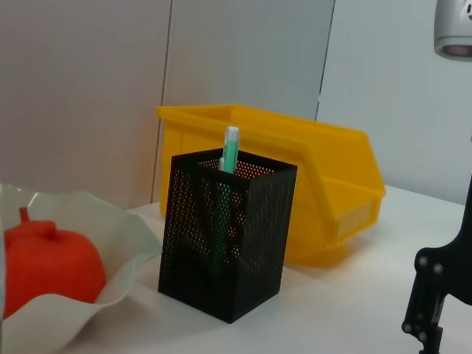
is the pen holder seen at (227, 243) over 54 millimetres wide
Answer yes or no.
yes
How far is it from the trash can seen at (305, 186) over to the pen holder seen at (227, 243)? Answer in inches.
4.9 inches
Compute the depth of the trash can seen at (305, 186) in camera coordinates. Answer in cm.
48.9 centimetres
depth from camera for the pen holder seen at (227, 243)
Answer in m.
0.386 metres
